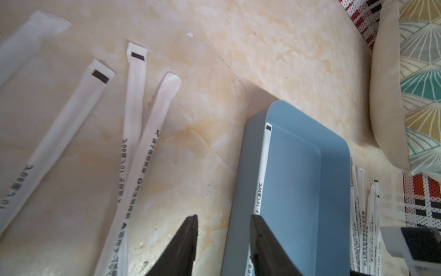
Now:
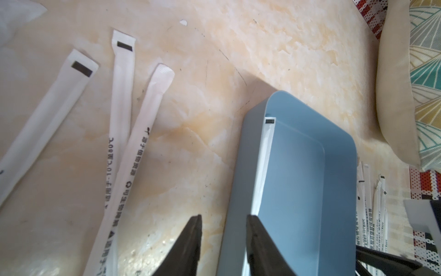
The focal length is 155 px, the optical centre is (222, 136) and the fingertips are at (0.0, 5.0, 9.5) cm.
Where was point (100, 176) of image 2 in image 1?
[114, 173]
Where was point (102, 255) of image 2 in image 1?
[116, 244]
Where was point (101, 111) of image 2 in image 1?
[116, 115]
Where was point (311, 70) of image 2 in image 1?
[307, 78]
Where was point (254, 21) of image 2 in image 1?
[254, 32]
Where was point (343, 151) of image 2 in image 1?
[338, 156]
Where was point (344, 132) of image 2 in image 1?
[339, 137]
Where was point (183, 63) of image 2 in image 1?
[189, 72]
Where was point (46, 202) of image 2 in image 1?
[68, 194]
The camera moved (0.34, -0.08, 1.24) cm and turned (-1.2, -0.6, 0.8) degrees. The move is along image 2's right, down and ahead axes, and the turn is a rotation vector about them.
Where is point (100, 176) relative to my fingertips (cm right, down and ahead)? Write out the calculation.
Same point in image 1: (114, 173)
Lens distortion: small, but non-square pixels can throw off triangulation
Depth ≈ 10.6 cm
Right of the camera = (x - centre x) × depth / focal length = (100 - 222) × 10.6 / 155 = -8.3 cm
Down from the camera = (y - centre y) × depth / focal length = (176 - 136) × 10.6 / 155 = 2.7 cm
From the fingertips = (right, down, depth) - fingertips = (-8.3, 2.7, 10.6) - (0.0, 5.0, 9.5) = (-8.3, -2.3, 1.1) cm
Between the fingers? no
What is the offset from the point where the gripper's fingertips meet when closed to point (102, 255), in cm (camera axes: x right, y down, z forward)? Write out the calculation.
Same point in image 1: (116, 244)
Lens distortion: small
With the camera's turn undone = (116, 244) rotated by (1.2, 0.6, -0.8) degrees = (121, 240)
Disparity in x = 121 - 102 = 19 px
Pixels from centre = 121 - 222 = -101 px
Depth = (focal length × move right - pixels from centre × move ahead) / disparity = (155 × 0.34 - (-101) × 1.24) / 19 = (52.7 - (-125.24)) / 19 = 177.94 / 19 = 9.4 cm
Right of the camera ≈ -7.3 cm
Down from the camera ≈ 6.8 cm
From the fingertips = (right, down, depth) - fingertips = (-7.3, 6.8, 9.4) - (0.0, 5.0, 9.5) = (-7.3, 1.8, -0.1) cm
Between the fingers? no
